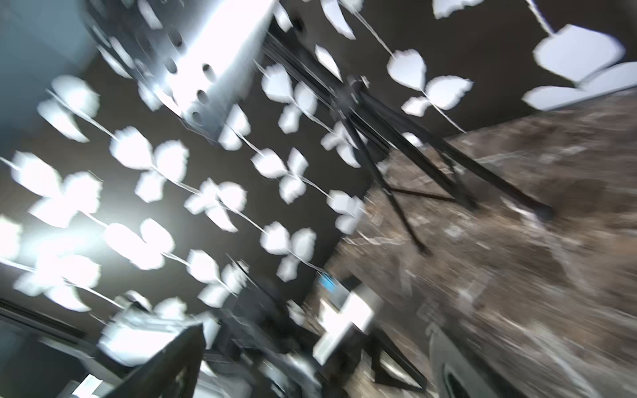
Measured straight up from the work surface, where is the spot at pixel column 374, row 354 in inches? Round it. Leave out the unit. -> 5
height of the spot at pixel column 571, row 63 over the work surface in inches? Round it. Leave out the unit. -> 2
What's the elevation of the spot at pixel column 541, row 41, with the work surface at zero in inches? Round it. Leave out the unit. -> 4
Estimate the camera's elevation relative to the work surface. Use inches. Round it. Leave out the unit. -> 14
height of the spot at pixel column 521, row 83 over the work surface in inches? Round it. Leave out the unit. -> 2
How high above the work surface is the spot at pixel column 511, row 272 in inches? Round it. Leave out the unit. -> 0
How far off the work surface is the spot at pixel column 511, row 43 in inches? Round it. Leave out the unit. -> 5
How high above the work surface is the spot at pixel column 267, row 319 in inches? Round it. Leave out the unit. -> 11
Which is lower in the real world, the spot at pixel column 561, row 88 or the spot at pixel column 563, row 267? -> spot at pixel column 563, row 267
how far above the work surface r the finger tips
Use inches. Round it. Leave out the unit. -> 12
